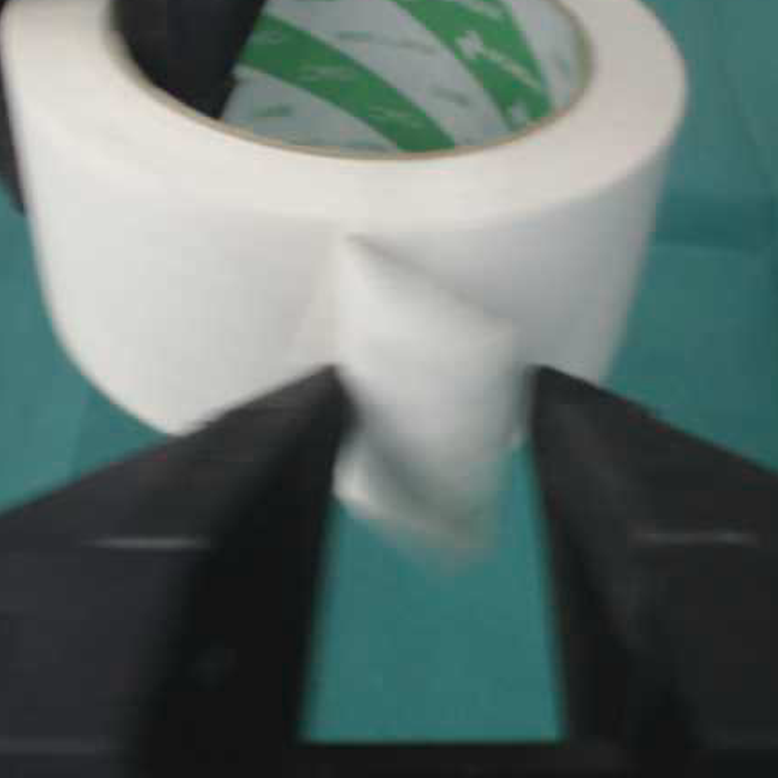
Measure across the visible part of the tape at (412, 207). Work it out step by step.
Physical span ~ 9.0 cm
Edge pixels: (6, 79), (633, 288)
Apparent span = sqrt((633 - 6)**2 + (288 - 79)**2) = 661 px
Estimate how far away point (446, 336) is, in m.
0.134
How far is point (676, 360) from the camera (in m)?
0.423
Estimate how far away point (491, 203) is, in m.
0.139
